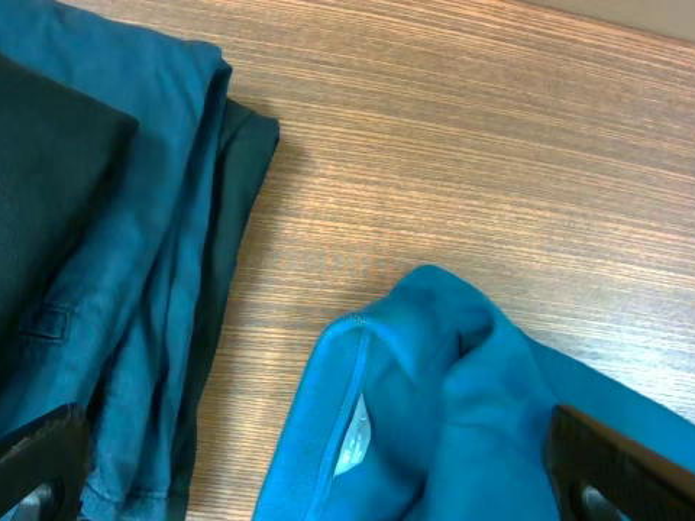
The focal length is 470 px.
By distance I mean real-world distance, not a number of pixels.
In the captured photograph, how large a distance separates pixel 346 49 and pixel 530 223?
16.3 cm

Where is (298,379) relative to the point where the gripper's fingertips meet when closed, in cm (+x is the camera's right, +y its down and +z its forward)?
(-2.2, 3.6, 18.1)

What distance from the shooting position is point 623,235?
0.322 m

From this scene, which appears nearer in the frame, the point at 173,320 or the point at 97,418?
the point at 97,418

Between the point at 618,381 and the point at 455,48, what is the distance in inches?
9.51

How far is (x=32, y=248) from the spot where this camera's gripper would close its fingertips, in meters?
0.124

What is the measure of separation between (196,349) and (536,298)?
0.693 feet

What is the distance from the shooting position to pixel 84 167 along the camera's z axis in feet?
0.535

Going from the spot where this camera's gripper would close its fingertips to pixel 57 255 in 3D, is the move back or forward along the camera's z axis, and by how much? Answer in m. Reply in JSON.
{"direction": "forward", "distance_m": 0.072}

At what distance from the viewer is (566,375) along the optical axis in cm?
29.1

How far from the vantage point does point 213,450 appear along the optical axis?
0.263 metres

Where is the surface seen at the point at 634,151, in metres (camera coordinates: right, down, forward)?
(0.195, -0.074, 0.330)

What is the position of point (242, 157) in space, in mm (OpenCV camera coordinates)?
(-53, -52, 235)

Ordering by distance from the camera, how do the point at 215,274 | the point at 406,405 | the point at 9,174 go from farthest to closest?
the point at 406,405 > the point at 215,274 > the point at 9,174

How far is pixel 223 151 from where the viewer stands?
0.231 meters

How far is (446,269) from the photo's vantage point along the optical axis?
298mm

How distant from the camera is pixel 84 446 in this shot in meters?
0.091

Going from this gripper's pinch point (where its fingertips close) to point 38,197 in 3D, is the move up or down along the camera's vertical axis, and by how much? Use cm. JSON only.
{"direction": "up", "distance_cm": 5.6}

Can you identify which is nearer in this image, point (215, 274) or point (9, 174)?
point (9, 174)

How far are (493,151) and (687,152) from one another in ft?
0.470

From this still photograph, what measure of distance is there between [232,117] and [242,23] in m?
0.092

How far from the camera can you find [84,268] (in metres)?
0.184

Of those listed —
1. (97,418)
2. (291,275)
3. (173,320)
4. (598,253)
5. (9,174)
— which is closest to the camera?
(9,174)

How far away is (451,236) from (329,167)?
8.8 centimetres

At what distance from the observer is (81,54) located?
0.662 feet

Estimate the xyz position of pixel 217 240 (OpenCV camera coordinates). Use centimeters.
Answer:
(-6.4, -1.0, 22.9)

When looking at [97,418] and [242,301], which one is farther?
[242,301]
